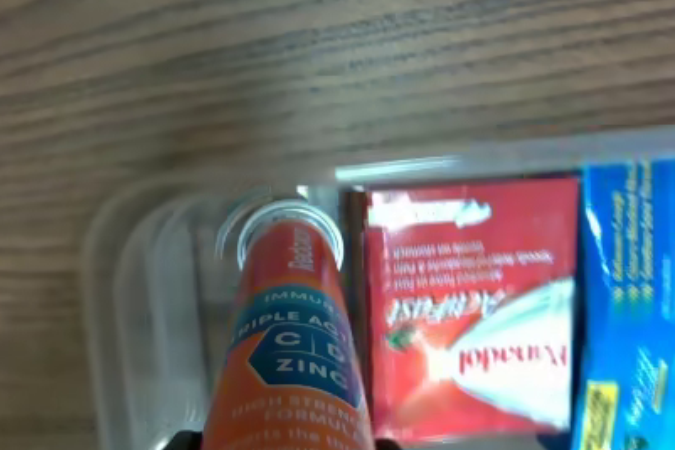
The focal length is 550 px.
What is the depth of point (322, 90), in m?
0.196
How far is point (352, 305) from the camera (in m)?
0.194
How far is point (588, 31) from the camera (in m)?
0.195
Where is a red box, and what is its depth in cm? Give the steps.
Pixel: (470, 243)
Edge pixels: (469, 184), (482, 433)
Size in pixels = √((482 - 469)² + (433 - 184)²) = 249 px
Actual size ≈ 8.6 cm
Depth = focal length · actual size / size in pixels = 550 · 8.6 / 249 = 19.0 cm
